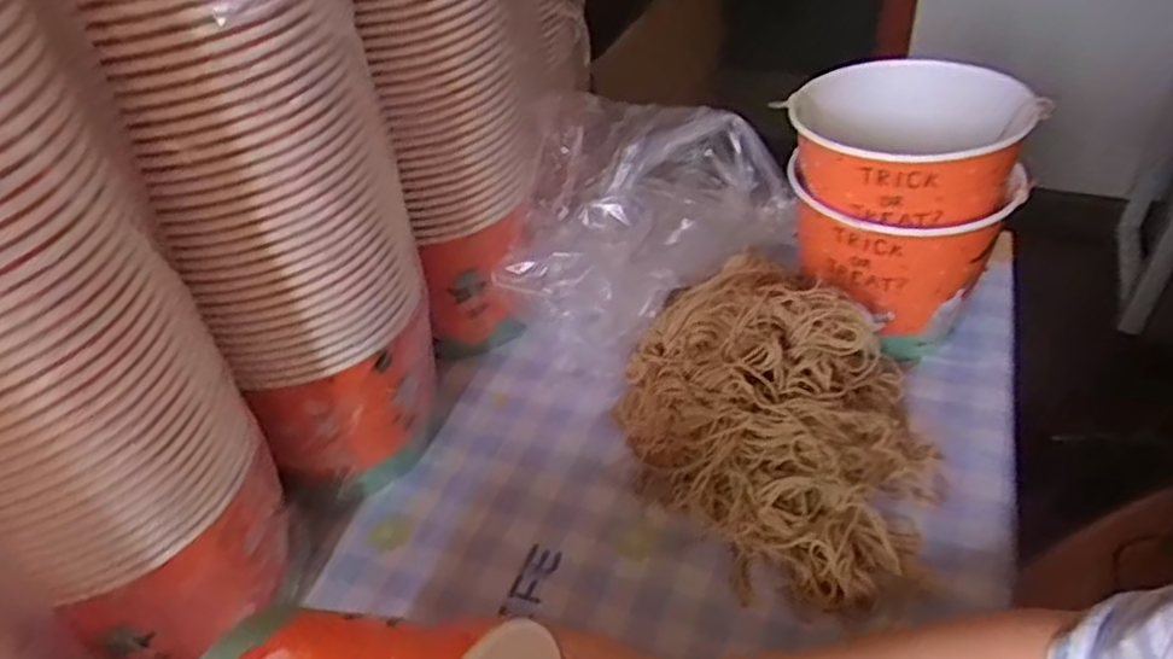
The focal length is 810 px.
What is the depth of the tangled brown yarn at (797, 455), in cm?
55.6
